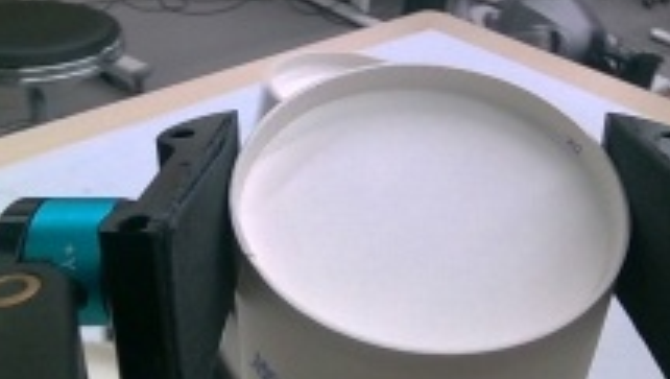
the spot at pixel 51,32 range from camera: 1229 millimeters
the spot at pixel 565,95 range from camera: 708 millimeters
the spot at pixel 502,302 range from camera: 77 millimeters
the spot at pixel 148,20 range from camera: 2381 millimeters
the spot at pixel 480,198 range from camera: 89 millimeters
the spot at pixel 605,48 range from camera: 2100 millimeters
